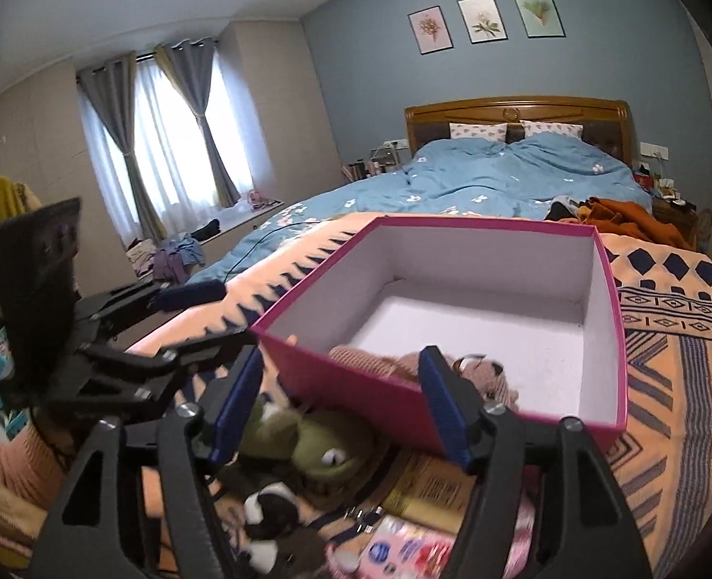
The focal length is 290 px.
1. How far is the surface at x=317, y=160 away from the surface at x=531, y=152 (cm)? Return JSON.
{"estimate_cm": 192}
2. In this picture, how far from the camera is the surface at x=531, y=152 (cm)? Return JSON.
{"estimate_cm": 125}
3. how far apart the surface at x=532, y=289 and the surface at x=242, y=220
(in cm) Return JSON.
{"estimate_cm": 222}
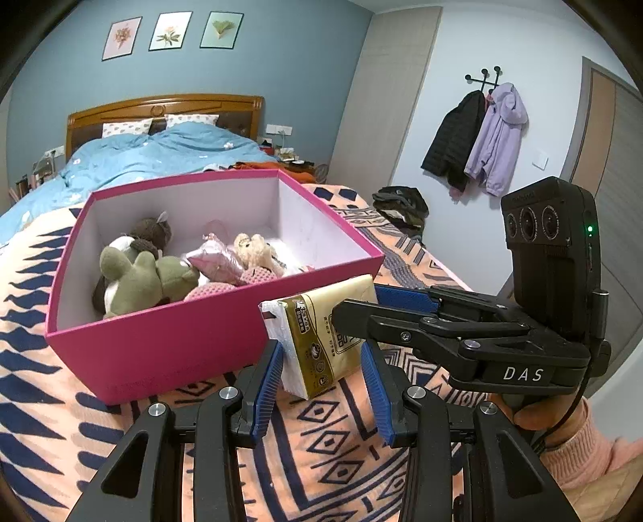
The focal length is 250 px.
4. How far is the surface at x=381, y=374 away from the surface at x=361, y=159 (cm)? Return JSON.
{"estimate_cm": 217}
5. In this picture, how far from the camera is the surface at x=332, y=268 (cm)? Return JSON.
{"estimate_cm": 19}
6. how far apart the surface at x=272, y=350 and the surface at x=318, y=427
(in cm) Return JSON.
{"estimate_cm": 13}
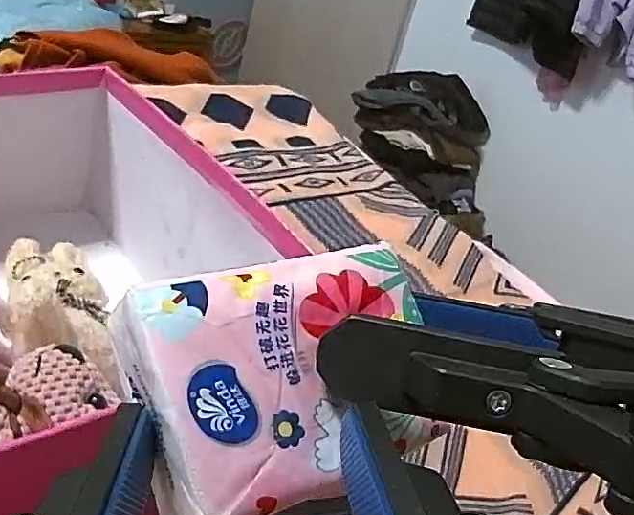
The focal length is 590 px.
7. How far is the surface at x=253, y=43 away from the surface at x=540, y=14 (cm)? Return JSON.
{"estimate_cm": 139}
8. In this picture, how far from the camera is the surface at x=396, y=289 (cm)? Return JSON.
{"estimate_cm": 15}
9. how far apart the surface at x=629, y=261 and the surface at x=23, y=136
(in cm) Return JSON.
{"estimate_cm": 141}
